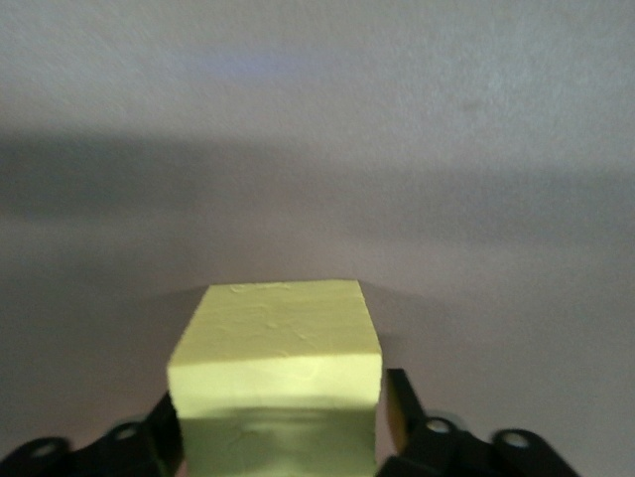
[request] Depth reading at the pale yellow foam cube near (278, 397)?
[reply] 11 cm
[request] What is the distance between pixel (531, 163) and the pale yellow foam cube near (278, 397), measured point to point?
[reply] 13 cm
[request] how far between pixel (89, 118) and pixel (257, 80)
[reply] 7 cm
